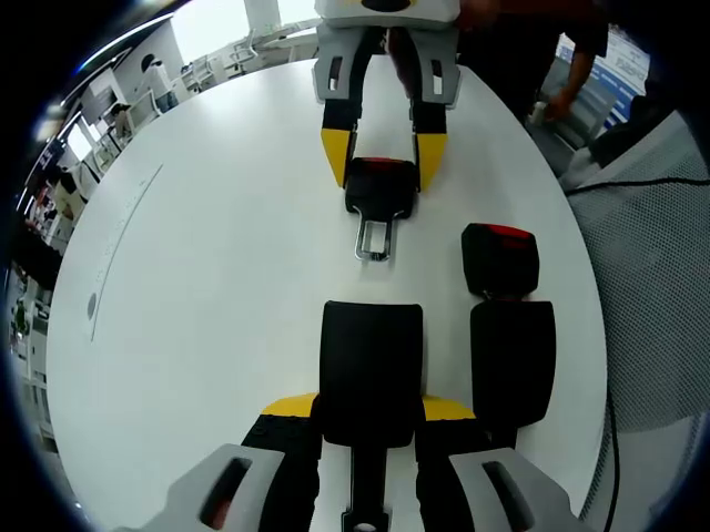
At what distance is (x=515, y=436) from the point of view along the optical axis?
9.5 cm

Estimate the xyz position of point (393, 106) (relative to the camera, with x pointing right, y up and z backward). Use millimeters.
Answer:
(35, 224, -235)

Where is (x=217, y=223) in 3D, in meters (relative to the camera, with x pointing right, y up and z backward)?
(-0.131, 0.053, -0.173)

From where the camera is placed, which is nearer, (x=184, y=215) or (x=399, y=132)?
(x=184, y=215)

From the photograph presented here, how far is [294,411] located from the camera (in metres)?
0.083

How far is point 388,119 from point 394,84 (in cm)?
13.2

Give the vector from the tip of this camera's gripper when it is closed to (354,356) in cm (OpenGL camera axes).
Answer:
(-0.9, 2.6, 1.3)

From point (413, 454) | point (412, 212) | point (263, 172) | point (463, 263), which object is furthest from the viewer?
point (263, 172)

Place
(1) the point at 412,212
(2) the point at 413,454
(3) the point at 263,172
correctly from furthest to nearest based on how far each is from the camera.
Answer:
(3) the point at 263,172 → (1) the point at 412,212 → (2) the point at 413,454

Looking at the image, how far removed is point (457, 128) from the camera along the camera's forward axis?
21.9 centimetres

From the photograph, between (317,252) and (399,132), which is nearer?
(317,252)

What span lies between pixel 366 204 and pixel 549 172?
0.796 feet

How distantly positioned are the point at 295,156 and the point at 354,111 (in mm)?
91

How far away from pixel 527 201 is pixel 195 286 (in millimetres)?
304

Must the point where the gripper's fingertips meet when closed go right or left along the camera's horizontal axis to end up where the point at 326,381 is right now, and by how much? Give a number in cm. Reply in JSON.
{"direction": "left", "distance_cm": 2.1}

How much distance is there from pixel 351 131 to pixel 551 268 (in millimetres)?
192

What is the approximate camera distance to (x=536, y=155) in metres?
0.209

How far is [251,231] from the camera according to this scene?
0.551ft

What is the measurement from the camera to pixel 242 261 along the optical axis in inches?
6.25

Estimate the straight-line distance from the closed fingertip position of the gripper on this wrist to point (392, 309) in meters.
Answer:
0.047

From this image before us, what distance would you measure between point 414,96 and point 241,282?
0.588 feet

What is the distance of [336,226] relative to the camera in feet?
0.547

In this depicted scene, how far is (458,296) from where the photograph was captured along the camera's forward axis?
14.6 centimetres

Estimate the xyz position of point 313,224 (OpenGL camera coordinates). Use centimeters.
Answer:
(-3.9, 4.4, -16.8)

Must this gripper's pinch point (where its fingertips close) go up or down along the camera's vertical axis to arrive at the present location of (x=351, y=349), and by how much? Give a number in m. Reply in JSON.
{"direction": "up", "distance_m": 0.028}

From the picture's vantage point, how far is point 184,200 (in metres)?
0.189
